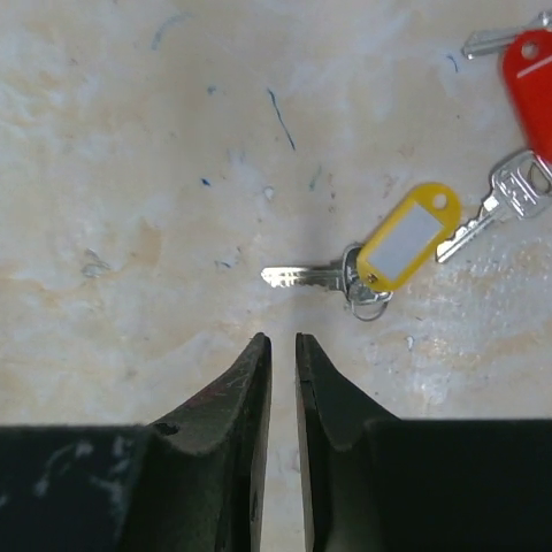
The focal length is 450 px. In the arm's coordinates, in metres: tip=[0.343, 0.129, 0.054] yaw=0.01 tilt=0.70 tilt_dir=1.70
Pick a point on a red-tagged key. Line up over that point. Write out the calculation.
Red-tagged key: pixel (550, 93)
Where the gripper would land: (296, 310)
Gap right in the image: about 0.090 m
Gap up in the image: about 0.084 m
Image right, in the arm's axes = (cos(yaw), sin(yaw)) = (cos(0.01), sin(0.01)) = (1.000, 0.010)
Image up, in the arm's axes = (-sin(yaw), cos(yaw)) = (-0.010, 1.000)
Move = gap right * image right + gap up * image up = 0.090 * (1.000, 0.010) + 0.084 * (-0.010, 1.000) = (0.089, 0.085) m
New position = tip + move = (0.343, 0.129) + (0.089, 0.085) = (0.432, 0.214) m
Distance to move = sqrt(0.089^2 + 0.085^2) = 0.123 m
Lined up to begin with (within 0.02 m)? 0.123 >= 0.02, so no
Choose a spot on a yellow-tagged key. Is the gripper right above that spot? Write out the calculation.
Yellow-tagged key: pixel (406, 236)
Where the gripper would land: (296, 310)
Gap right in the image: about 0.043 m
Gap up in the image: about 0.032 m
Image right, in the arm's axes = (cos(yaw), sin(yaw)) = (cos(0.01), sin(0.01)) = (1.000, 0.010)
Image up, in the arm's axes = (-sin(yaw), cos(yaw)) = (-0.010, 1.000)
Move = gap right * image right + gap up * image up = 0.043 * (1.000, 0.010) + 0.032 * (-0.010, 1.000) = (0.043, 0.032) m
New position = tip + move = (0.343, 0.129) + (0.043, 0.032) = (0.386, 0.161) m
Distance to move = sqrt(0.043^2 + 0.032^2) = 0.054 m
Lined up (within 0.02 m)? 0.054 >= 0.02, so no
